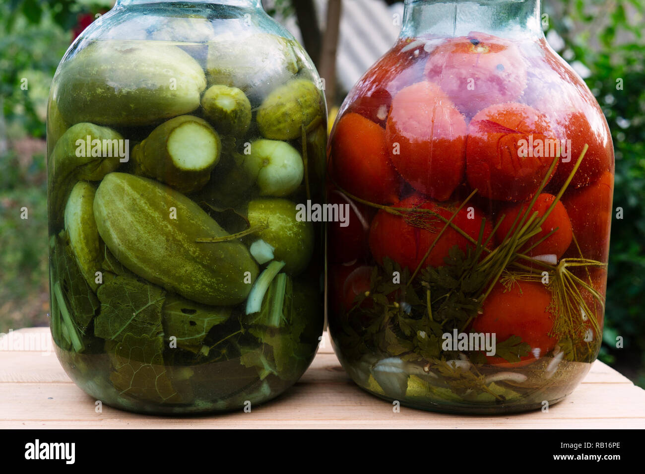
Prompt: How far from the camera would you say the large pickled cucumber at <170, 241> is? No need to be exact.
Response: 0.55 m.

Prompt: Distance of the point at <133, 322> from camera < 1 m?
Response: Yes.

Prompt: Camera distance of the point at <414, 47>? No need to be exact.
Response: 0.62 m.

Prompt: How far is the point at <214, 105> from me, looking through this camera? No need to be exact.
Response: 0.55 m.

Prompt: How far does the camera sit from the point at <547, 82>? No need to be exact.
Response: 0.58 m.

